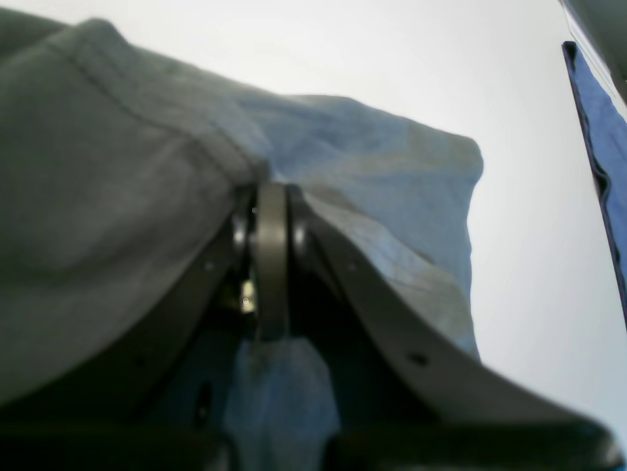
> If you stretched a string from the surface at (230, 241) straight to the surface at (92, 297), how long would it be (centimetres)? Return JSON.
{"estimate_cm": 4.5}
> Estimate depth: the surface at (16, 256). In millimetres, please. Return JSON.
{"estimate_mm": 88}
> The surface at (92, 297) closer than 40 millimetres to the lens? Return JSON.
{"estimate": false}
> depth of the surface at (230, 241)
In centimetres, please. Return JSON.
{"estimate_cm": 9.3}
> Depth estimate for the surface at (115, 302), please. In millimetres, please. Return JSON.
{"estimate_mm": 99}
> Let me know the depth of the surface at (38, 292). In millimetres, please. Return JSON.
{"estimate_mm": 90}
